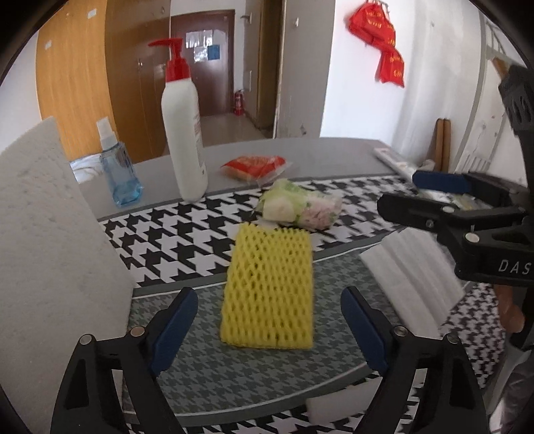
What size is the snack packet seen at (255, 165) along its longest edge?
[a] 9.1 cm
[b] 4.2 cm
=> a
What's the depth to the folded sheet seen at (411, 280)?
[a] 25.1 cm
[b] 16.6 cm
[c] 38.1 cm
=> b
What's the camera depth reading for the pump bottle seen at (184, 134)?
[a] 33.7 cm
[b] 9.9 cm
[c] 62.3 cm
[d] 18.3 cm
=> d
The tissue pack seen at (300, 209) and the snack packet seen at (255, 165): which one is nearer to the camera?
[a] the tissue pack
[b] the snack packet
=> a
